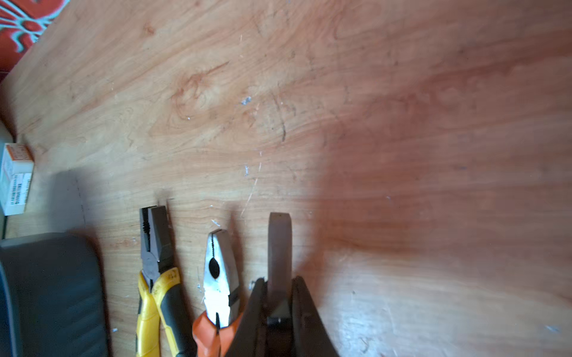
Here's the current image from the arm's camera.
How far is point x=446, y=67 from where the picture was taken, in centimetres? 9 cm
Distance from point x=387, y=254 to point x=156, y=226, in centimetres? 17 cm
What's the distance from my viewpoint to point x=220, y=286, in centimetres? 13 cm
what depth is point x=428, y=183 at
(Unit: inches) 4 in
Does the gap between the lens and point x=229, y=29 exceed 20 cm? no
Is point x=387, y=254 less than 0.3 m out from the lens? yes
